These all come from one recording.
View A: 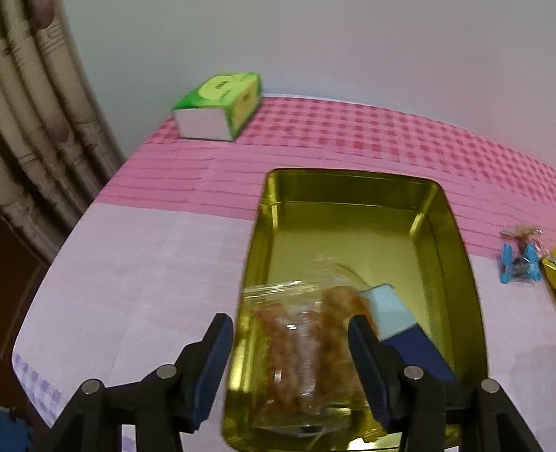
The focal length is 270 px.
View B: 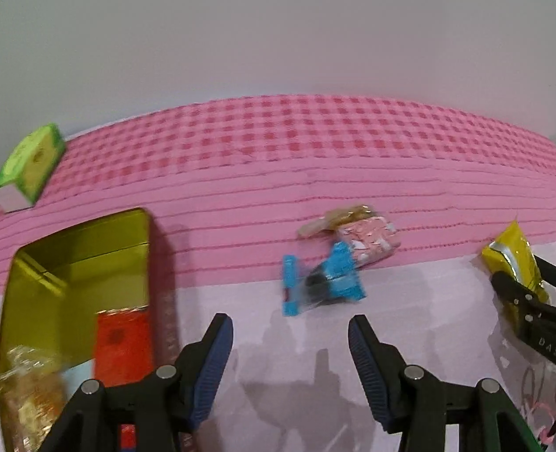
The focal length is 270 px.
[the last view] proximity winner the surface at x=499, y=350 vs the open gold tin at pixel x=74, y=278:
the surface at x=499, y=350
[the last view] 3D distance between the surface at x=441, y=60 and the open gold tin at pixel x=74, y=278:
549 mm
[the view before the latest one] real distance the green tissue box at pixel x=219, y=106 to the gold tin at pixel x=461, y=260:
336 mm
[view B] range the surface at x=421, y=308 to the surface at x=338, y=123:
241 mm
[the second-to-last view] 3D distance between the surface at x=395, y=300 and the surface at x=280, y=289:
91 mm
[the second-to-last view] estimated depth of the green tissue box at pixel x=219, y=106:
337 mm
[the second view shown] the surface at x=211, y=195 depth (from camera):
258 mm
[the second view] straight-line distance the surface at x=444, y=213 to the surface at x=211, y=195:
231 mm
